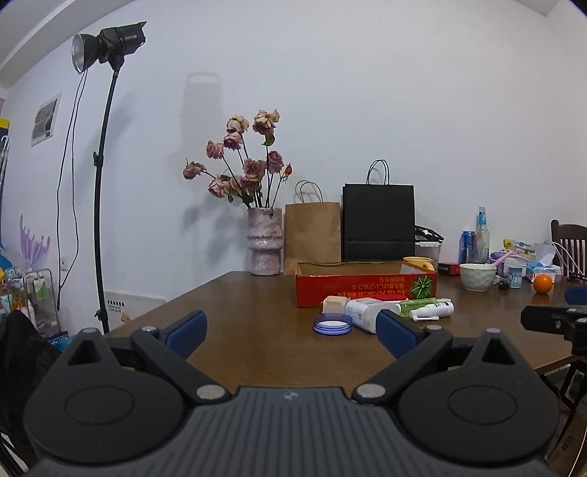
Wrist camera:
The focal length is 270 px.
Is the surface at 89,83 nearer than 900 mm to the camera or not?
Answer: Nope
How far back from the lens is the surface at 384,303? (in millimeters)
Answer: I'd say 436 mm.
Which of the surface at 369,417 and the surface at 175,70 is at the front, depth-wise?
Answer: Pretty sure it's the surface at 369,417.
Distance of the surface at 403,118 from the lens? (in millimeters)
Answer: It's roughly 960 mm from the lens.
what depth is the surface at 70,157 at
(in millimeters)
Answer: 1169 mm, roughly.
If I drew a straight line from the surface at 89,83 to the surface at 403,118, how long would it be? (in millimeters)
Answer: 1794 mm
